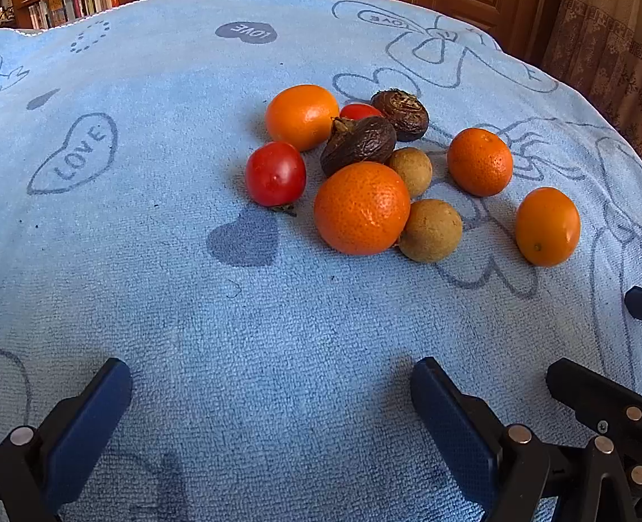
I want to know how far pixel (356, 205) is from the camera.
12.2 cm

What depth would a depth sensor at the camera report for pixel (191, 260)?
13.2 cm

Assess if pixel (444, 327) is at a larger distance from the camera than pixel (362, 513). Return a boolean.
true

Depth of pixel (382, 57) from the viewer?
28.3 cm

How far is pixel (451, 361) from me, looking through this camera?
12.0 cm

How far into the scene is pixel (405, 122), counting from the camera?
19.1 cm

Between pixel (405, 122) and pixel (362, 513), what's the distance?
19.4 cm

